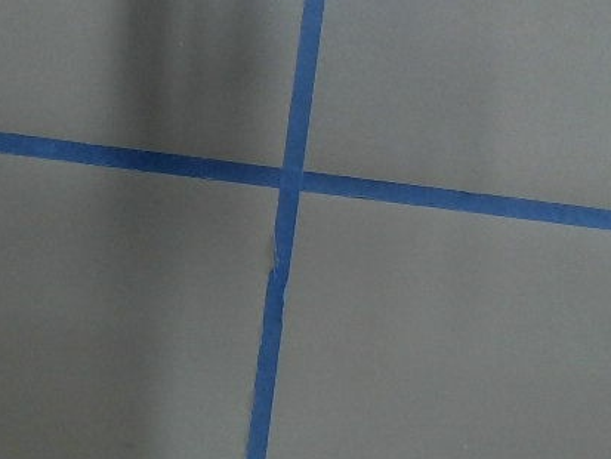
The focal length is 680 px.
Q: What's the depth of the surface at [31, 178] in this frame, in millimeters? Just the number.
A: 325
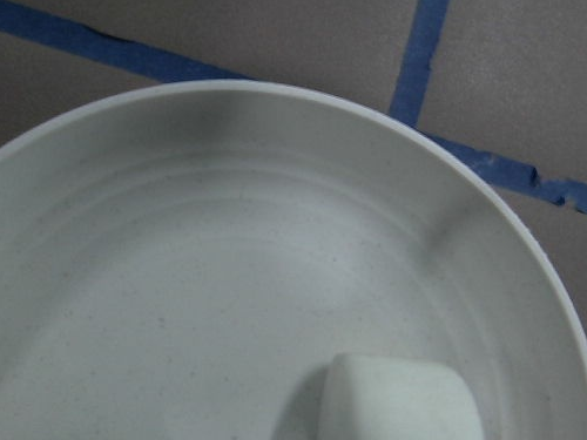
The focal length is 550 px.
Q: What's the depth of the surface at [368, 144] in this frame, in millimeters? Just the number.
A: 158
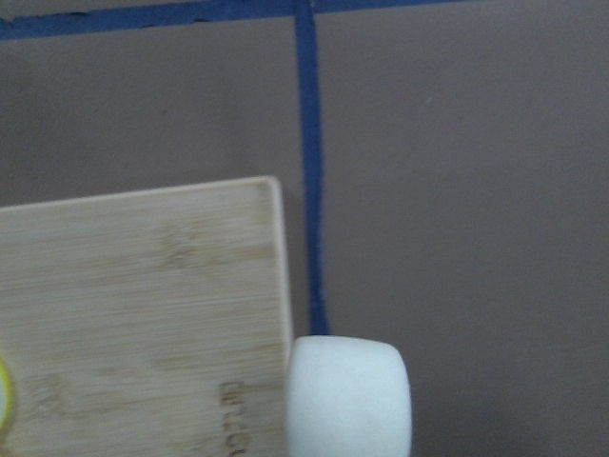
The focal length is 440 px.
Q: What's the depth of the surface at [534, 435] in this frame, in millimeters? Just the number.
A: 214
